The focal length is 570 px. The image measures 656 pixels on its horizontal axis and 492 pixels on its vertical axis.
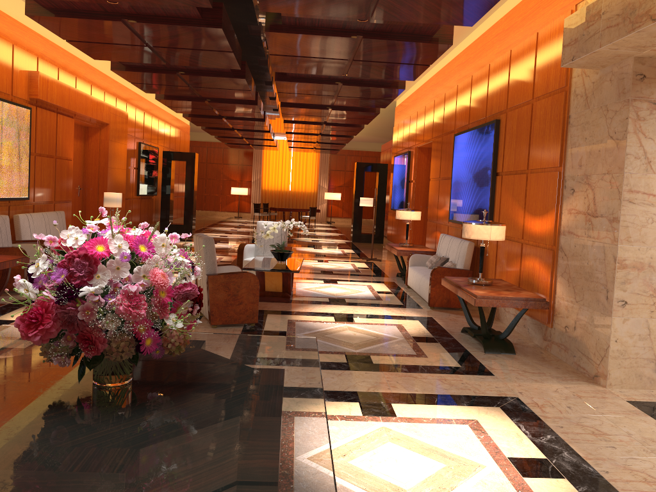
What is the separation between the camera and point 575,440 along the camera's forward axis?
3649 mm

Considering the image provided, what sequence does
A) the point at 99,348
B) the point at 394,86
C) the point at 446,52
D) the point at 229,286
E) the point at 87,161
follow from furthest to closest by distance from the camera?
1. the point at 87,161
2. the point at 446,52
3. the point at 394,86
4. the point at 229,286
5. the point at 99,348

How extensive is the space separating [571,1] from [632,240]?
2.56 metres

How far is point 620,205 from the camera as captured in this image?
4665 mm

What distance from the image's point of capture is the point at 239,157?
28792 millimetres

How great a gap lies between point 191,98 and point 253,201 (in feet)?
55.2

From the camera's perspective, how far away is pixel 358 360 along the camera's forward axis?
5.13 metres

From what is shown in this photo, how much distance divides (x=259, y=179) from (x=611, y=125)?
971 inches

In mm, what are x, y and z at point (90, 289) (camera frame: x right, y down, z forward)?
(-780, 218, 1860)

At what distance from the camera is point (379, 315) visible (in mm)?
7124

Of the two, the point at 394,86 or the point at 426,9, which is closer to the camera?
the point at 426,9

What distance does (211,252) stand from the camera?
237 inches

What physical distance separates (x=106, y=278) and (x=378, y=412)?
258cm

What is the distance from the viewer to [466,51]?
9279 mm

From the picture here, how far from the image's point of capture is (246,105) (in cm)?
1222

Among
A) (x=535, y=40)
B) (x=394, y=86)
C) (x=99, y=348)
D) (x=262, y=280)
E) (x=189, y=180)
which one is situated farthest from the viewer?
(x=189, y=180)

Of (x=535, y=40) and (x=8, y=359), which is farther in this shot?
(x=535, y=40)

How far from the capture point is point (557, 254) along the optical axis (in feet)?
18.7

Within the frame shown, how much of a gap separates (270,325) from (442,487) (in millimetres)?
3540

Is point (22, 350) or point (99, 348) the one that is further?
point (22, 350)

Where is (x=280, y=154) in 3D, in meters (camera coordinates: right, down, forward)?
(-2.43, -3.48, 28.85)

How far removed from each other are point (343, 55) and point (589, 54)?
343cm

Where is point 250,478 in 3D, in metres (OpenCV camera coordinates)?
(-0.20, 0.67, 1.49)
